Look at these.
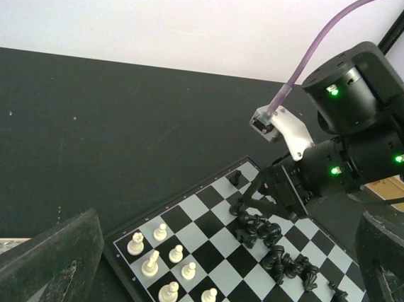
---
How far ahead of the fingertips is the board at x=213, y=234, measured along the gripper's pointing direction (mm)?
~198 millimeters.
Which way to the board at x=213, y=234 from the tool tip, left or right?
Left.
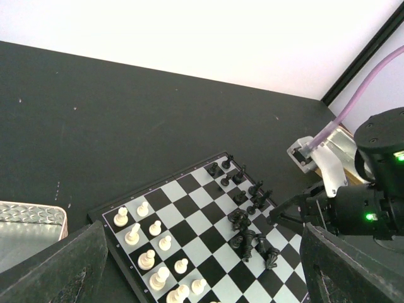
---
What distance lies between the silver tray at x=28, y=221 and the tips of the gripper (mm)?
~296 millimeters.
